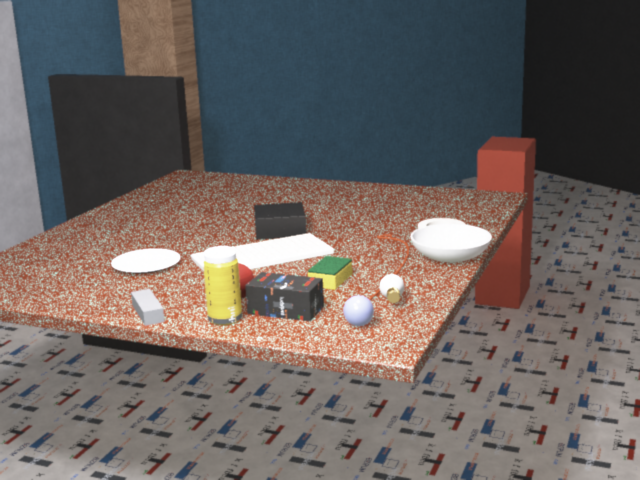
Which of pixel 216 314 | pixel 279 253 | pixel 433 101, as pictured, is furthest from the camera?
pixel 433 101

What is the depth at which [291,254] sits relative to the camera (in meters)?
2.033

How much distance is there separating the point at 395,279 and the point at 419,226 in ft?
1.353

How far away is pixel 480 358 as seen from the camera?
3152mm

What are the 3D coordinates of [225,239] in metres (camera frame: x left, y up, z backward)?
(0.232, 0.001, -2.199)

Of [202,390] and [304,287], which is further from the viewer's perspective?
[202,390]

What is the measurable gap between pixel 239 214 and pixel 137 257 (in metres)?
0.402

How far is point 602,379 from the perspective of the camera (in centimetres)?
297.2

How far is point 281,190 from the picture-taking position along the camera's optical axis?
8.575ft

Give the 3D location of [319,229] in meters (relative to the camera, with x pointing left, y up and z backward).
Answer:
(0.001, 0.026, -2.247)

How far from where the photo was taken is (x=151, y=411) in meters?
2.877

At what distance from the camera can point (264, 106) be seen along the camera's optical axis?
4.545 m

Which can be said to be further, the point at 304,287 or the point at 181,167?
the point at 181,167

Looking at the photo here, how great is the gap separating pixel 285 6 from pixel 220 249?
3.022 meters

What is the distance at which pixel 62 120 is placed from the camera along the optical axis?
3.096m

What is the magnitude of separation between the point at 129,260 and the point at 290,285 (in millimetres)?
509

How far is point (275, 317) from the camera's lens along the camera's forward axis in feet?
5.674
